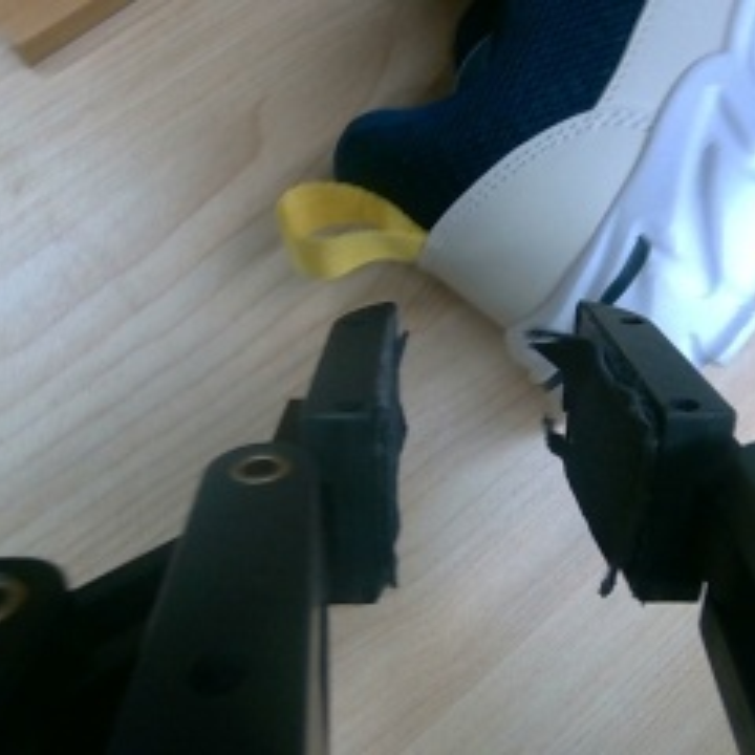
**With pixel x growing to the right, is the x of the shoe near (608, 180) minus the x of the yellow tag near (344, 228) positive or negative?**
positive

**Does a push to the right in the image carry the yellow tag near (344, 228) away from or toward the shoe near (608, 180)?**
toward

